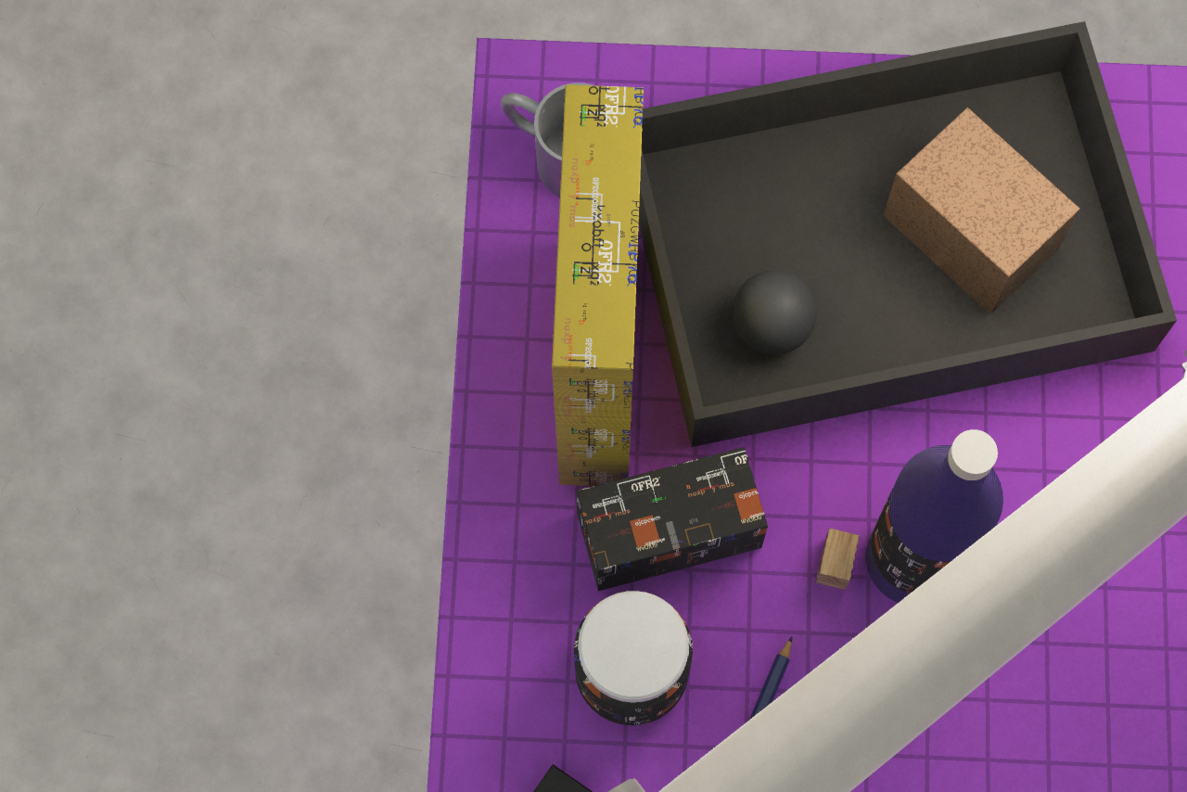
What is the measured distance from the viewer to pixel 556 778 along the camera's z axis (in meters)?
1.714

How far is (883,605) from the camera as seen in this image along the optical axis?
1.775 metres

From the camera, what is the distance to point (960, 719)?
1748 mm

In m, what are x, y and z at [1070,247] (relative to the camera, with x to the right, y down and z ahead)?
(0.387, -0.121, 1.860)

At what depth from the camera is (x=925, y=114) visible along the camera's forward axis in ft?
6.218

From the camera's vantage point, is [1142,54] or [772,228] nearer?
[772,228]

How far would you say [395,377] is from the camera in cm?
280.9

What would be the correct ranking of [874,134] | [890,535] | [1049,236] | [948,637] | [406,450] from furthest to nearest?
[406,450] > [874,134] > [1049,236] > [890,535] > [948,637]

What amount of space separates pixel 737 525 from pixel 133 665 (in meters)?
1.199

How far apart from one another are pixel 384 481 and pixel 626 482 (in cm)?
107.6

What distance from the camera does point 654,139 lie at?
6.105 ft

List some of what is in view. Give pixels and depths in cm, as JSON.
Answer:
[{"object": "box", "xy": [979, 210], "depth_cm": 177.4}, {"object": "bottle", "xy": [935, 513], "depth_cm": 157.3}]

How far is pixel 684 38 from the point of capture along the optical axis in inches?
115.94

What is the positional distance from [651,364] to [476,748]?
0.336m

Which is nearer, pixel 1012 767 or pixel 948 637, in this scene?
pixel 948 637

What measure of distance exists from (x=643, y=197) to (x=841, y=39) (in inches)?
47.99

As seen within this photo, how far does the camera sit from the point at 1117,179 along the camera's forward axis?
1812 millimetres

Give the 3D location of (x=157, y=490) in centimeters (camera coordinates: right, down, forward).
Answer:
(-52.6, 11.4, 276.7)
